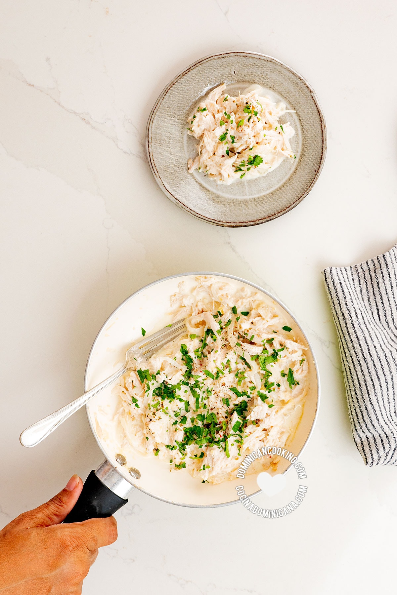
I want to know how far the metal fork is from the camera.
470 mm
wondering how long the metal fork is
202 mm
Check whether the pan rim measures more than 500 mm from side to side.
No
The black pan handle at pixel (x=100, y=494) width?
42 mm
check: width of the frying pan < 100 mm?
No
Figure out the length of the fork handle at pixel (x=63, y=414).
122 mm
